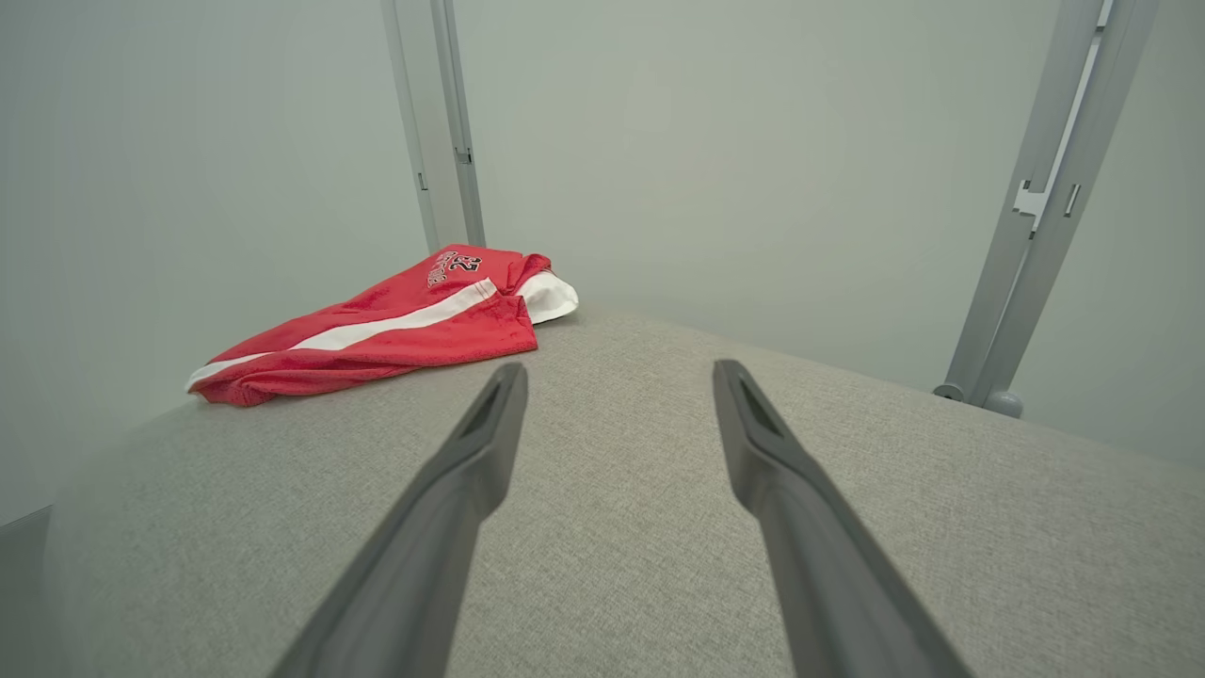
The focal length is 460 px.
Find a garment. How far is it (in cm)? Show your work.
Position in the image: (449, 314)
Opposite edges: (221, 353), (565, 282)
Apparent span = sqrt((565 - 221)^2 + (353 - 282)^2) = 351 px
True span ≈ 30.6 cm
Depth = focal length * true span / apparent span = 460 * 30.6 / 351 = 40.1 cm
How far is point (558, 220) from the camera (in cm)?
84.2
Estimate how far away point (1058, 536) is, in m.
0.224
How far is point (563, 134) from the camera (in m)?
0.773
